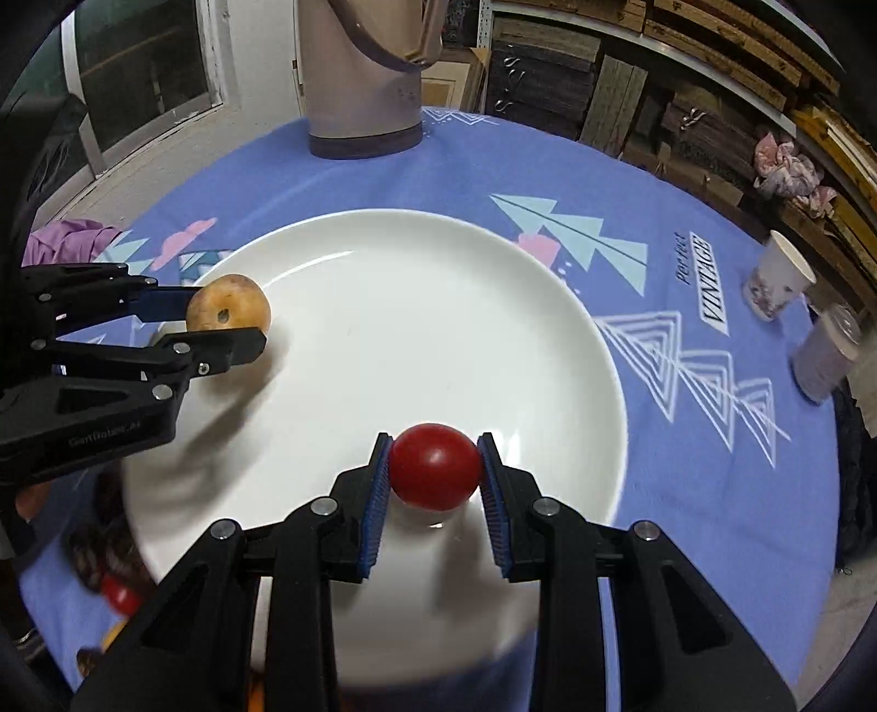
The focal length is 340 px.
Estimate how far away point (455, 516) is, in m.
0.14
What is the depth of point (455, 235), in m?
0.20
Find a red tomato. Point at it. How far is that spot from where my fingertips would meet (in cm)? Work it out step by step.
Where the fingertips would meet: at (436, 453), depth ≈ 12.9 cm
Red tomato: at (433, 463), depth ≈ 10.3 cm
Ahead = object depth - fingertip depth = 10.3 - 12.9 = -2.6 cm
Right of the fingertips ≈ -0.1 cm
Down from the fingertips ≈ -0.4 cm
Straight-line distance = √(ahead² + right² + down²) = √((-2.6)² + (-0.1)² + (-0.4)²) = 2.6 cm
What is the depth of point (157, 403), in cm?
7.2
